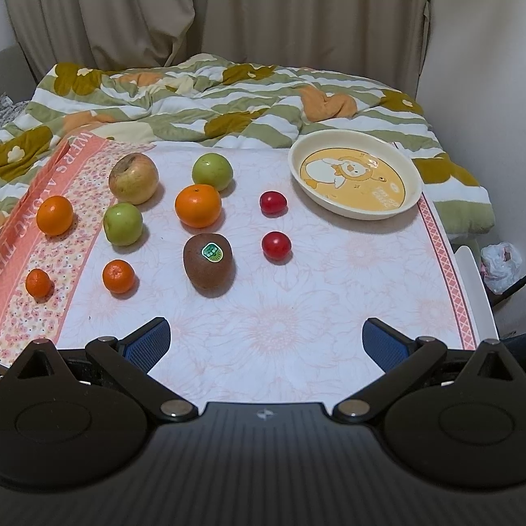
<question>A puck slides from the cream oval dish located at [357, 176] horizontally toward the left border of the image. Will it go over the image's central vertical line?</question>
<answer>yes</answer>
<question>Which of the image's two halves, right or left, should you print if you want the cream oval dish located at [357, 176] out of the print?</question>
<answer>left</answer>
